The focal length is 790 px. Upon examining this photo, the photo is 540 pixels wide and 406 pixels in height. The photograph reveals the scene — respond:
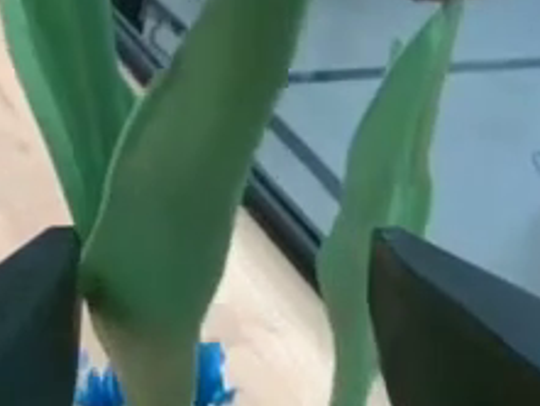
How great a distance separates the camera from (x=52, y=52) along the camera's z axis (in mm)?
114

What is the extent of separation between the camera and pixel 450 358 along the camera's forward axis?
0.088 metres

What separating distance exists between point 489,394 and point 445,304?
1.1 cm

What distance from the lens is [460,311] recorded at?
0.281 feet

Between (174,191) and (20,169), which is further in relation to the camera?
(20,169)

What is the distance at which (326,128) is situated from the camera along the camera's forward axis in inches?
94.55

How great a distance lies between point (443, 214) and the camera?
7.284 feet

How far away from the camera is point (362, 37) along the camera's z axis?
302.9cm

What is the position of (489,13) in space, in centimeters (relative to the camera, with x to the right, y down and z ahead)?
(97.4, -85.6, 364.5)

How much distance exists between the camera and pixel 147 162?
0.352 ft

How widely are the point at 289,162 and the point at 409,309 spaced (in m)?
2.101

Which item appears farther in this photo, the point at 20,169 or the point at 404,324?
the point at 20,169

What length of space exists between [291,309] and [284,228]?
6.0 cm

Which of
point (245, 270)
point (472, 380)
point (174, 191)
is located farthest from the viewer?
point (245, 270)

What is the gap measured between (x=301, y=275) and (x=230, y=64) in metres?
0.405

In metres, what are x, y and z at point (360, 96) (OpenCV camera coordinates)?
(0.287, -0.351, 2.632)

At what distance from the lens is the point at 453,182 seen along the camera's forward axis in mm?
2379

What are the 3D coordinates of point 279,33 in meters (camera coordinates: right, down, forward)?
(0.001, -0.021, 0.099)

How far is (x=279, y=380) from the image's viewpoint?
1.410ft

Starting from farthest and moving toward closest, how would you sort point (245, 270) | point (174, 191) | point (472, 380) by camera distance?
point (245, 270) > point (174, 191) > point (472, 380)

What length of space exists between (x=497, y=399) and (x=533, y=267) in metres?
2.175

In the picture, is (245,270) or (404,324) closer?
(404,324)

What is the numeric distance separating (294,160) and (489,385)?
2139 mm
